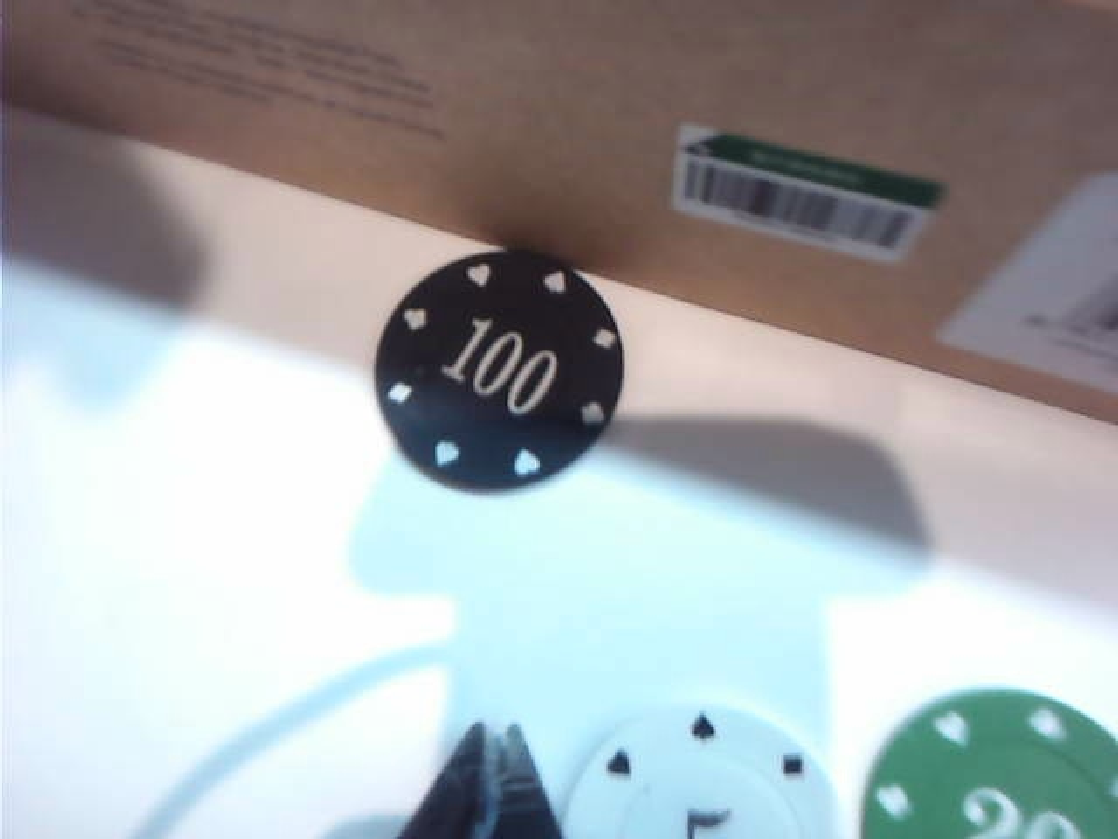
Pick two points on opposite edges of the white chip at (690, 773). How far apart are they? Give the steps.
True size ≈ 3.2 cm
Edge pixels: (584, 773), (821, 773)
Apparent size = 821 − 584 = 237 px
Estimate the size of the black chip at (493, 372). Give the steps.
True size ≈ 3.8 cm
Edge pixels: (390, 424), (611, 314)
Apparent size = √((611 − 390)² + (424 − 314)²) = 247 px
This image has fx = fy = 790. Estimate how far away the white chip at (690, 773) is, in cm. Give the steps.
Distance = focal length × true size / apparent size = 790 × 3.2 / 237 = 10.7 cm
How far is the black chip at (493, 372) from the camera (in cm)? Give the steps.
Distance = focal length × true size / apparent size = 790 × 3.8 / 247 = 12.2 cm
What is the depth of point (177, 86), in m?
0.116
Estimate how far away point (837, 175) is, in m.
0.086
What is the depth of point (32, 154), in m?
0.141
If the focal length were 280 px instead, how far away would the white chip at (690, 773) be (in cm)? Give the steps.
Distance = focal length × true size / apparent size = 280 × 3.2 / 237 = 3.8 cm
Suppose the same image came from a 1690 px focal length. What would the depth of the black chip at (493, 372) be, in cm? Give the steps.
Distance = focal length × true size / apparent size = 1690 × 3.8 / 247 = 26.0 cm
